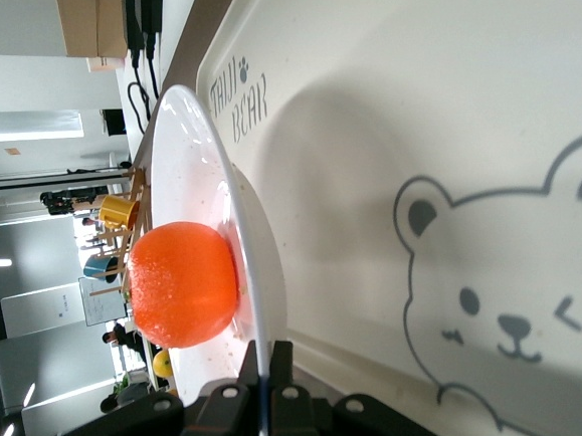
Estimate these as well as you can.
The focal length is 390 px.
Q1. Which is closest to the camera between the orange @ <180, 264> and the white plate @ <198, 187>?
A1. The orange

Q2. What's the orange @ <180, 264>'s width?
A2. 5.8 cm

Q3. From the orange @ <180, 264>, how far is the white plate @ <198, 187>?
A3. 6.7 cm

